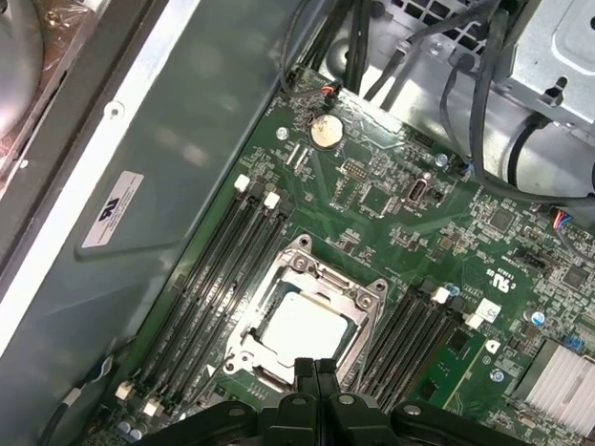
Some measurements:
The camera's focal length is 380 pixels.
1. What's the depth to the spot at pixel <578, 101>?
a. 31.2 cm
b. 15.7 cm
b.
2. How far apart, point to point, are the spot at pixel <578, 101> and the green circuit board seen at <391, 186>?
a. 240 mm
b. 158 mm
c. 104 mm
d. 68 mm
c.
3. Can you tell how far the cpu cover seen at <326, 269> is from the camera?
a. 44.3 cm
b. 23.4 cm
b.
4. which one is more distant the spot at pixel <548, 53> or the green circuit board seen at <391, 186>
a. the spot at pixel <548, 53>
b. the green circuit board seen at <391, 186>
b.
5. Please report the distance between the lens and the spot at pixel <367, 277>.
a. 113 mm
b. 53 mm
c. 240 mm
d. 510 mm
c.
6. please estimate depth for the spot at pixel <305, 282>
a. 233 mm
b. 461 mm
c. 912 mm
a.
